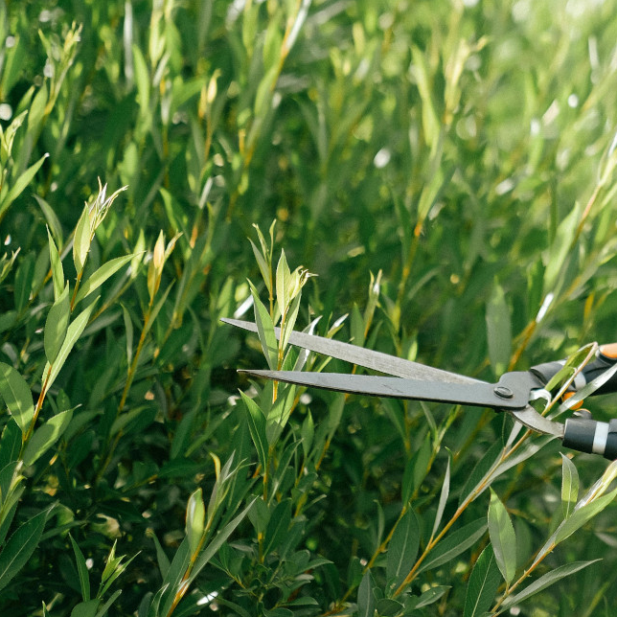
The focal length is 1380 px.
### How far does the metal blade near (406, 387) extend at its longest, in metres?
About 0.233 m.

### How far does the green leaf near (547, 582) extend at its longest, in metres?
About 0.080 m.

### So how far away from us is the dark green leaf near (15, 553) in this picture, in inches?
Approximately 40.9 in.

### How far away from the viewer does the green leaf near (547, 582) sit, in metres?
1.032 m from the camera.

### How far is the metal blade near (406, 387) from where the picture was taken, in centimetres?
Its depth is about 110.9 cm.

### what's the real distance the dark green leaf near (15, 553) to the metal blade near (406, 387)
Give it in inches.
Around 12.7 in.

